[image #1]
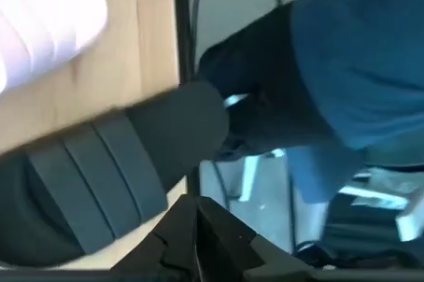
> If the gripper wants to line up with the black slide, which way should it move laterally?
Left
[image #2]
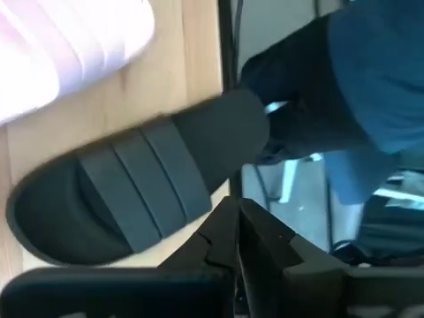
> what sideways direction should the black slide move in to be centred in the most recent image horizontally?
Right
